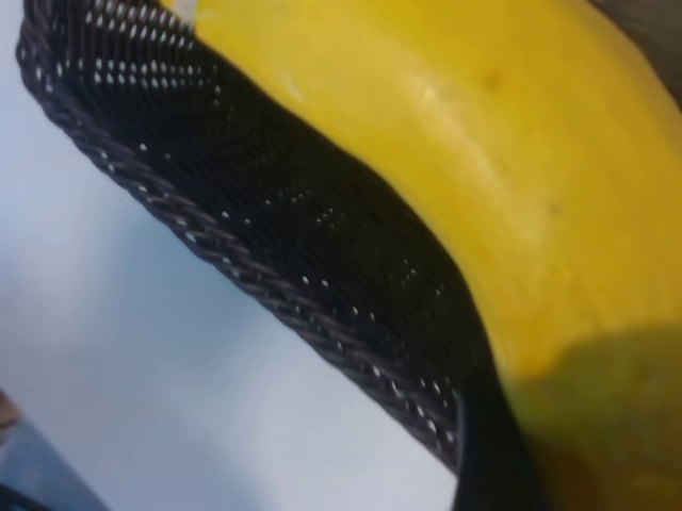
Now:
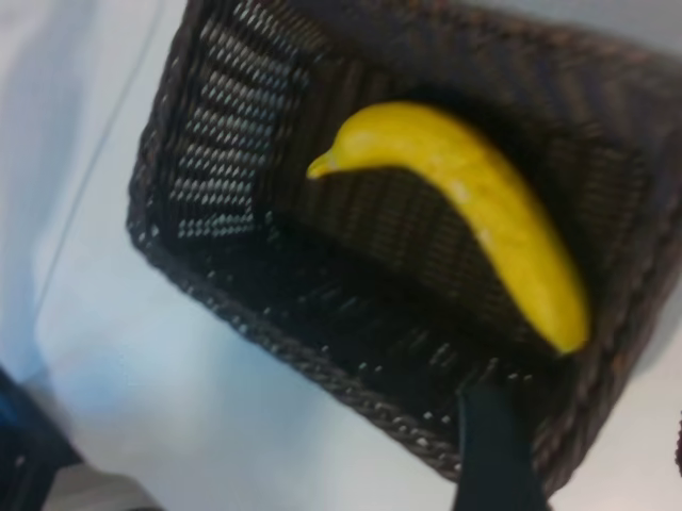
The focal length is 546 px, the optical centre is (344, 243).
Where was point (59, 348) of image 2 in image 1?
out of view
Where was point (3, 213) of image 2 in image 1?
out of view
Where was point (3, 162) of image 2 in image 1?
out of view
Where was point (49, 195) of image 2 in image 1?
out of view
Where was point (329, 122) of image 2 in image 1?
out of view
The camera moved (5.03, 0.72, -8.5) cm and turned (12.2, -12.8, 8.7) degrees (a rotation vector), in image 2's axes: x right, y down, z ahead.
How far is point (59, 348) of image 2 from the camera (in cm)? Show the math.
Same point in image 1: out of view, so can't triangulate
Estimated depth ≈ 54.9 cm
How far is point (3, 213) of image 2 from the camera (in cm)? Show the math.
Same point in image 1: out of view, so can't triangulate
Estimated depth ≈ 62.5 cm
